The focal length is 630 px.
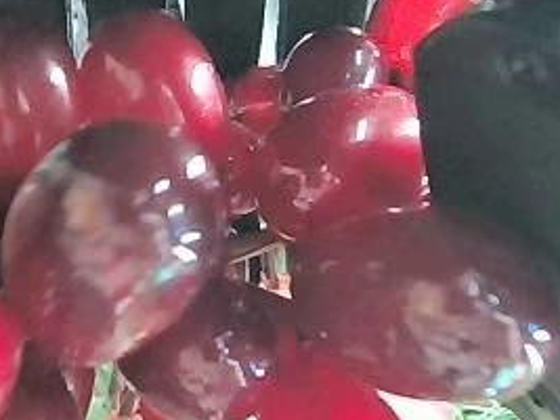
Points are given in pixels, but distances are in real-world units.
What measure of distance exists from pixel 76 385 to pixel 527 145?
5.6cm

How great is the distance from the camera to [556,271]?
7.0 cm

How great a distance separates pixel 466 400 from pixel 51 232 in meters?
0.048

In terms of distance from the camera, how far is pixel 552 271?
71mm

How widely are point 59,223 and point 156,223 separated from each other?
10mm

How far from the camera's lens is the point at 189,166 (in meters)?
0.067

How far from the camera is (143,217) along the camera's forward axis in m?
0.063

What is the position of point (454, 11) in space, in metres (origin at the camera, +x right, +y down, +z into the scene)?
(0.028, -0.033, 0.110)

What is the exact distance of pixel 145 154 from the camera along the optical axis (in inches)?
2.58

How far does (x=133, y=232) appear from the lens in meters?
0.062

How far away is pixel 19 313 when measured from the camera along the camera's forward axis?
6.5cm

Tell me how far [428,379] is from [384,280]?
0.037ft

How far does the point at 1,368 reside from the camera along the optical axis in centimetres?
5.9

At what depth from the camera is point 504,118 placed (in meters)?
0.065

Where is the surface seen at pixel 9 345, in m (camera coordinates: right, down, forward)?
(-0.027, 0.014, 0.062)

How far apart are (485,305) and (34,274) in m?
0.046

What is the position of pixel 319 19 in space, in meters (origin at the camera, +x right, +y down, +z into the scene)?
(0.006, -0.031, 0.105)
